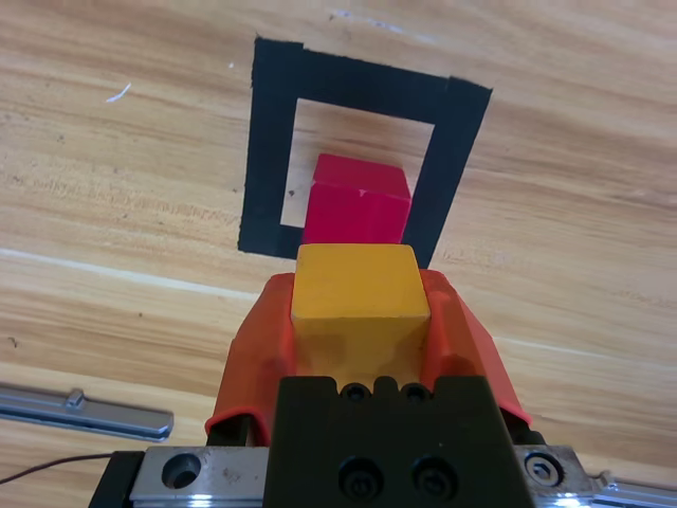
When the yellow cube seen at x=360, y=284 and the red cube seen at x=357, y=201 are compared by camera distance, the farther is the red cube.
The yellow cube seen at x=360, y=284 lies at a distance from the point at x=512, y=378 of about 18.6 centimetres.
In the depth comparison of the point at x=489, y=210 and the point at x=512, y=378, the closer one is the point at x=489, y=210.
